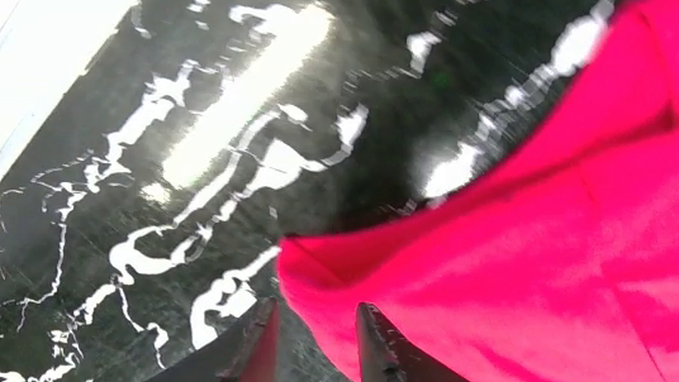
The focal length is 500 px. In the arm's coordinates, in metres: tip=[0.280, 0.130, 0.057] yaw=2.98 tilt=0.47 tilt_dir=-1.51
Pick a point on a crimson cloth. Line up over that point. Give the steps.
Crimson cloth: pixel (566, 278)
Spot straight below the gripper: (326, 273)
Offset right in the picture ≈ 0.084 m
Offset up in the picture ≈ 0.002 m
Picture right, in the arm's axes = (cos(yaw), sin(yaw)) = (cos(2.98), sin(2.98)) = (-0.987, 0.161)
Picture up, in the arm's axes = (-sin(yaw), cos(yaw)) = (-0.161, -0.987)
Move = offset right × picture right + offset up × picture up = 0.084 × (-0.987, 0.161) + 0.002 × (-0.161, -0.987) = (-0.083, 0.012) m
Target = tip + move = (0.280, 0.130) + (-0.083, 0.012) = (0.197, 0.142) m
Length of the move = √((-0.083)² + 0.012²) = 0.084 m
Lined up before moving (within 0.02 m)? 0.084 ≥ 0.02, so no
